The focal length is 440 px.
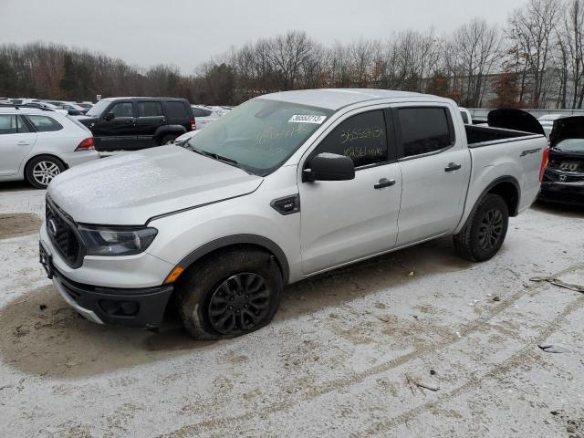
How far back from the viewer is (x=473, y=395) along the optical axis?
274cm

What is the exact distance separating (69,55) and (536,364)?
252ft

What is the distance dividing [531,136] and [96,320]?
4949 mm

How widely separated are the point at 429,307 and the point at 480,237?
1.38m

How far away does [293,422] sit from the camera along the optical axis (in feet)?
8.14

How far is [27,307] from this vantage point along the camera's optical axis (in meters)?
3.65

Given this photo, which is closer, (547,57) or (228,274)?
(228,274)

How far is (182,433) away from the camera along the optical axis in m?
2.38

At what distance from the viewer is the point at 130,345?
317 centimetres

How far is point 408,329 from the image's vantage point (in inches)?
137

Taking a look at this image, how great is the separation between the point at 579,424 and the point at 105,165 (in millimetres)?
3781

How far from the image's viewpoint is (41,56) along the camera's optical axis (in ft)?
259

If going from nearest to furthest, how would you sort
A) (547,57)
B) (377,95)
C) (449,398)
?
(449,398)
(377,95)
(547,57)

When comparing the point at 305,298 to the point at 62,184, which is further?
the point at 305,298

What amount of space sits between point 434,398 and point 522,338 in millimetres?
1169

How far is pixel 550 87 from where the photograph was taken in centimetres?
4944

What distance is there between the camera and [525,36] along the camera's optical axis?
5038 cm

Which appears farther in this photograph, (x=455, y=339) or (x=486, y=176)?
(x=486, y=176)

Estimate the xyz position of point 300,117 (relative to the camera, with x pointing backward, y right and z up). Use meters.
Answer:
(-3.63, 0.07, 0.85)

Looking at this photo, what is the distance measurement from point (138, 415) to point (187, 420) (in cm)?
29

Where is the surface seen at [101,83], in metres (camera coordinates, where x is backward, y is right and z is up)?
(-72.19, -31.40, 22.36)

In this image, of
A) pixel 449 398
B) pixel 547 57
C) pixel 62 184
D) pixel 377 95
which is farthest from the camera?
pixel 547 57

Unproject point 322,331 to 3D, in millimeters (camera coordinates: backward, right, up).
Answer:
(-3434, 240, -885)
